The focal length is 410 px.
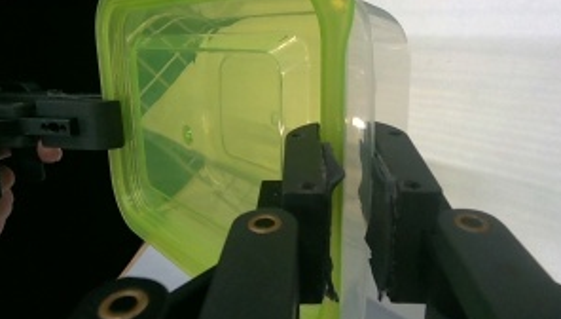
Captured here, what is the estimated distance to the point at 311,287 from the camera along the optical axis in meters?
0.079

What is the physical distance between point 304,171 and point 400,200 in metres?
0.020

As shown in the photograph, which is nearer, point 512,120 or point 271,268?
point 271,268

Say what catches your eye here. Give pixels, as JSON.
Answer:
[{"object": "green lid", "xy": [220, 97]}]

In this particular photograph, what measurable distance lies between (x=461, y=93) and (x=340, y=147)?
1.080 ft

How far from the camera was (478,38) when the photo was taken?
0.372 m

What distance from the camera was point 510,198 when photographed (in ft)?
1.069

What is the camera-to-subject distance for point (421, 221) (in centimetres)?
7.4

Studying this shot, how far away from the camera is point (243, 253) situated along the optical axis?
6.4 centimetres

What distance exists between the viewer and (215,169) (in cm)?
21.8

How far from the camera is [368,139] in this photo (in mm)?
95

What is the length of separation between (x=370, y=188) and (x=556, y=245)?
0.272m

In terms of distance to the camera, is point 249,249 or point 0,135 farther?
point 0,135

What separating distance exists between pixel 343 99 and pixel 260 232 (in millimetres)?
39

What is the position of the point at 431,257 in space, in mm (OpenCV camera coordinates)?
(26, 17, 71)

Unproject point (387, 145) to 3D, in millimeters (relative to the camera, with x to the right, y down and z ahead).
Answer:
(25, -3, 93)

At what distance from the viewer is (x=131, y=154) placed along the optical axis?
0.813 ft

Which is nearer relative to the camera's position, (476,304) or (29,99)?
(476,304)
